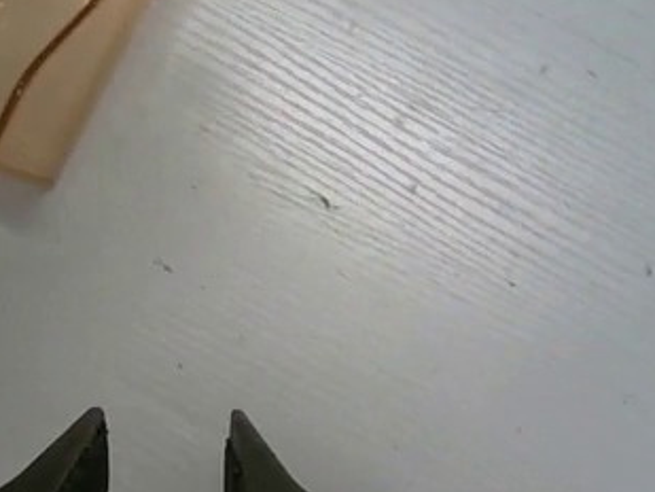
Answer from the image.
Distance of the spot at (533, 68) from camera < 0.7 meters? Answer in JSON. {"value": true}
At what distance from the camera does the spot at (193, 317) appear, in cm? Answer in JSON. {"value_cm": 29.9}
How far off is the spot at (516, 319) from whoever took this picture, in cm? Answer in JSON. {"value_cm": 29.5}
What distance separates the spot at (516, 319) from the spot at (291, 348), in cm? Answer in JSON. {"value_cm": 7.7}
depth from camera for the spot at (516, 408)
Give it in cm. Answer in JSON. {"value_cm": 29.2}
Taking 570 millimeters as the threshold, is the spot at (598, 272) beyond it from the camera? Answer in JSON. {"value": false}
